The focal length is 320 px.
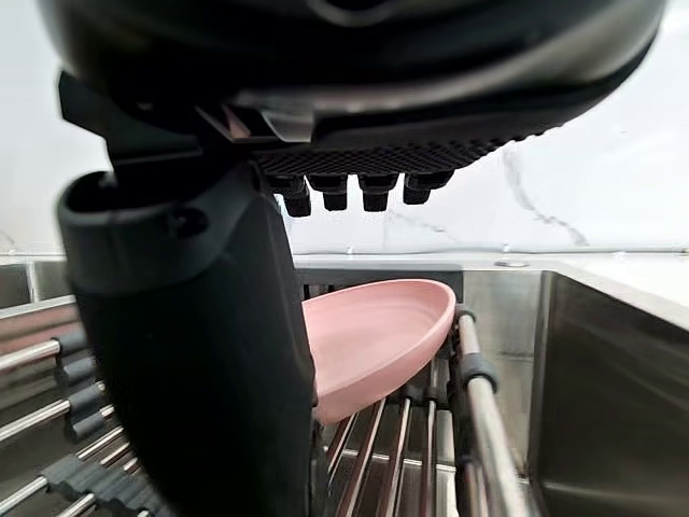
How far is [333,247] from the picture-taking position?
18.69 inches

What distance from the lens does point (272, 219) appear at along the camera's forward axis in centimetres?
6.2

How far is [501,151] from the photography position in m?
0.391

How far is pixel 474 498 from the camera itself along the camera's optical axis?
0.074 metres

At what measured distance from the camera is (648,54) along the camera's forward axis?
1.103 feet

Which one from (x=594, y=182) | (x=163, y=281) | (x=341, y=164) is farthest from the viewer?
(x=594, y=182)

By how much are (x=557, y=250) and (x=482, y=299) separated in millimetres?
158

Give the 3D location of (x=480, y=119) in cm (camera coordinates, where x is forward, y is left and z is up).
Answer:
(5.2, -2.1, 2.3)

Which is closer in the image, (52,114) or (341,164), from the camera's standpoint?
(341,164)

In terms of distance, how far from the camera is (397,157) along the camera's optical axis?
0.071 m

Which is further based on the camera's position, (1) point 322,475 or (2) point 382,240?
(2) point 382,240

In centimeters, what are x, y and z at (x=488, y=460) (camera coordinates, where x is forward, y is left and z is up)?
(7.2, -3.0, -4.4)

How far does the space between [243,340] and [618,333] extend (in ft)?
0.624

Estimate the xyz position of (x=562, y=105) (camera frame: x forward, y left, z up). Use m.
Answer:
(0.050, -0.032, 0.024)

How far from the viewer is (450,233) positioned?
1.383 ft

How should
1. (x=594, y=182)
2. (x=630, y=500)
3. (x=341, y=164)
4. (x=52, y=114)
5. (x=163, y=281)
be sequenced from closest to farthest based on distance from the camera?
(x=163, y=281), (x=341, y=164), (x=630, y=500), (x=594, y=182), (x=52, y=114)

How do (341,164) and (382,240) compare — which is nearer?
(341,164)

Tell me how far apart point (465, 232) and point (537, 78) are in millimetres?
389

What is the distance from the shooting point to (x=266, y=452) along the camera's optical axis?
5.9 centimetres

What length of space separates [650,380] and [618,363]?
0.024 metres

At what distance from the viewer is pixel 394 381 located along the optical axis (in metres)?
0.133

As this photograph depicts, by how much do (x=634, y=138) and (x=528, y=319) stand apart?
0.248 meters

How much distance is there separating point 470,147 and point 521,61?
2.2cm
